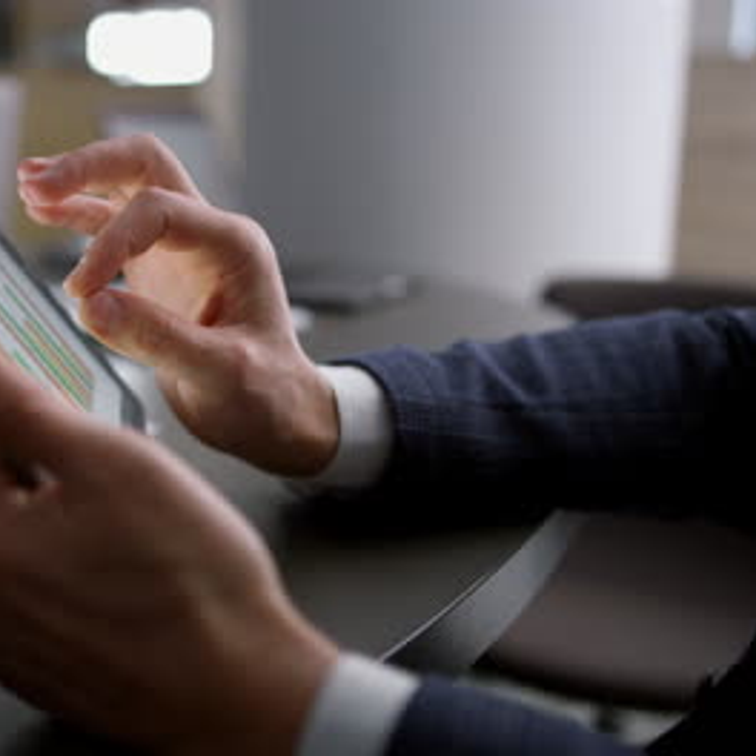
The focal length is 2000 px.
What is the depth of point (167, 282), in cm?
121.2
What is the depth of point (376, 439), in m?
1.18
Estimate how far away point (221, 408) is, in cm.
115.2
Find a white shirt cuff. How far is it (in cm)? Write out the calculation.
Position in the image: (356, 433)
Opposite edges: (347, 488), (365, 370)
Size in the image = √((365 - 347)² + (488 - 370)²) = 119 px
Real size ≈ 7.0 cm
Depth = focal length · real size / size in the image = 2000 · 7.0 / 119 = 117.6 cm
